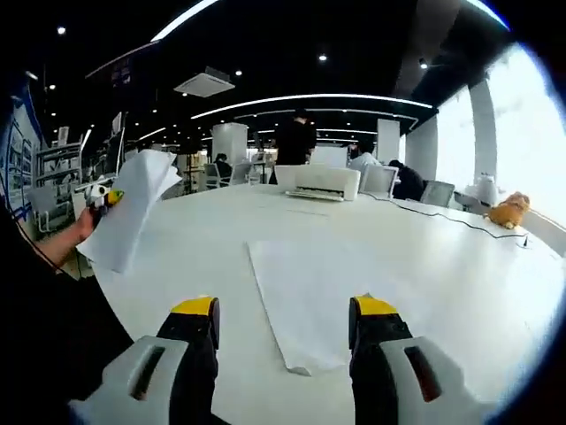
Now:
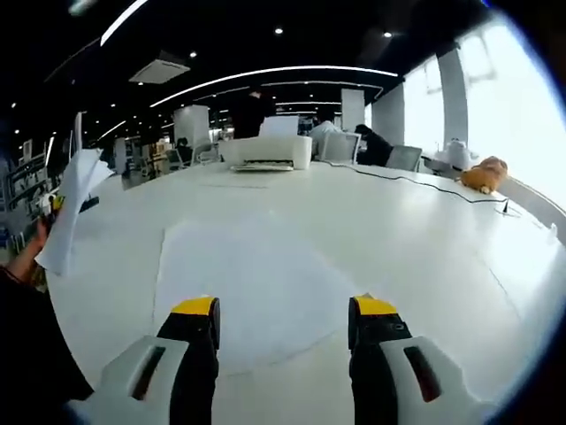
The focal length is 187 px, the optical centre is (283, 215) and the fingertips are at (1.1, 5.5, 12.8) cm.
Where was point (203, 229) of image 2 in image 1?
[278, 250]
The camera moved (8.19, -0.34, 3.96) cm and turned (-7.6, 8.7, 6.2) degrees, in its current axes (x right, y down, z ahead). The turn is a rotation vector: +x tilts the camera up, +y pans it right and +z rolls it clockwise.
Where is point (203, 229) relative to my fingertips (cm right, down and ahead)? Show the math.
Same point in image 1: (278, 250)
Lens distortion: too large to triangulate
Depth ≈ 31.1 cm
Right of the camera ≈ -14.2 cm
Down from the camera ≈ 2.6 cm
Offset = (right, down, depth) - fingertips = (-14.2, 2.6, 31.1) - (1.1, 5.5, 12.8) = (-15.3, -2.9, 18.3) cm
Would the fingertips close on that exact spot? no
